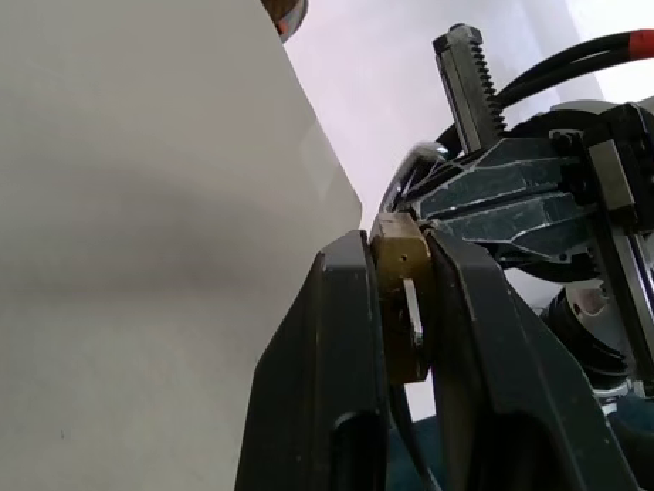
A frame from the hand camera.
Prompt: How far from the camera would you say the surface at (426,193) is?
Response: 121 millimetres.

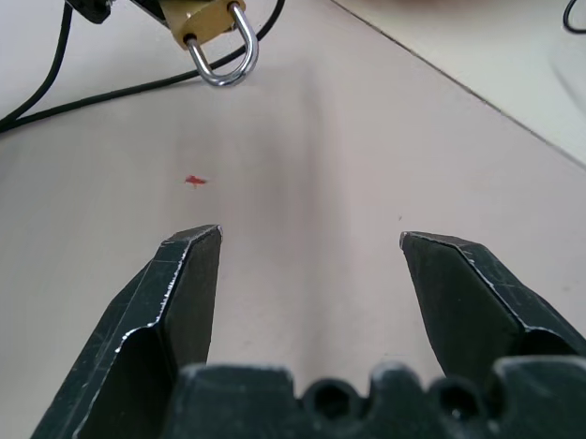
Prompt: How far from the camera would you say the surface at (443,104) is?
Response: 281 millimetres.

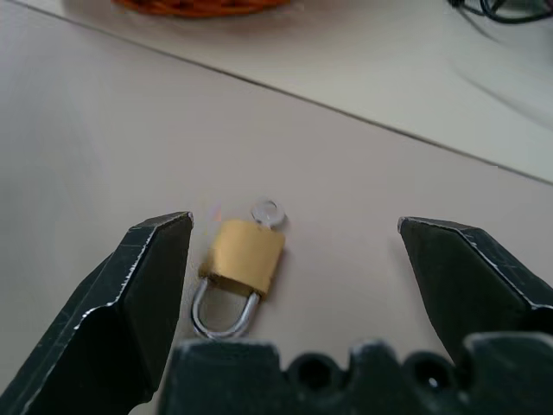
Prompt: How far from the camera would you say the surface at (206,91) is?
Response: 183 millimetres.

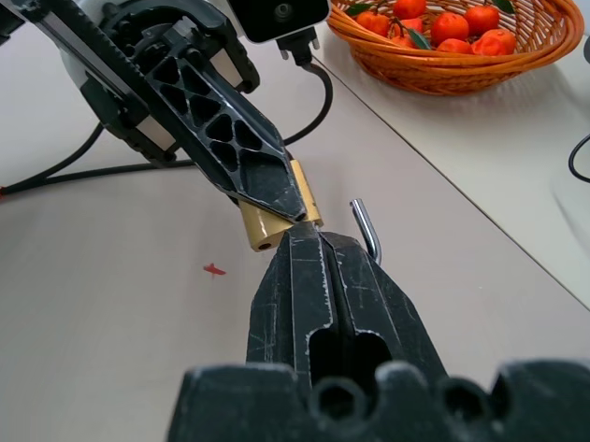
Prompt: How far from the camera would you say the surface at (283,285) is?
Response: 70 millimetres.

